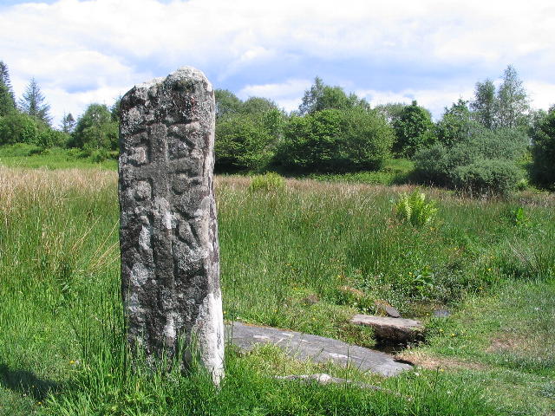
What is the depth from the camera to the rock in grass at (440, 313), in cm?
735.9
